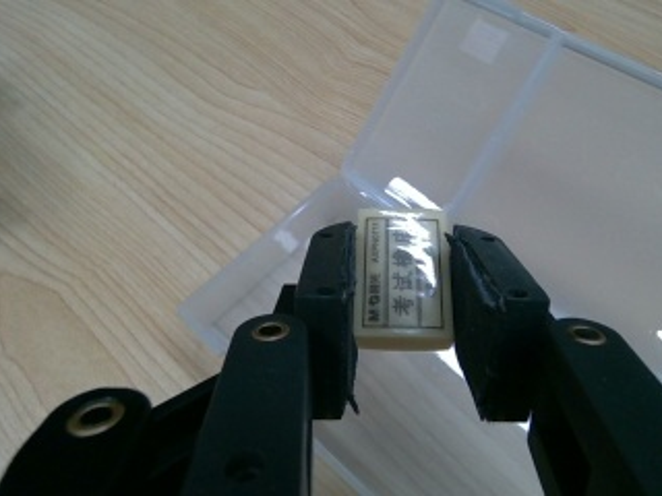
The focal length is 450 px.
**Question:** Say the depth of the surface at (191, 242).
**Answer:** roughly 0.174 metres

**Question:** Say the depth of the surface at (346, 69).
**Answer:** roughly 0.228 metres

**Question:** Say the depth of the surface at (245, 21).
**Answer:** roughly 0.252 metres

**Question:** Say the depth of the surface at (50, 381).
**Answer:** roughly 0.148 metres

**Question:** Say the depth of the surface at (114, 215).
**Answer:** roughly 0.183 metres

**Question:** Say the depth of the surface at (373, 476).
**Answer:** roughly 0.128 metres

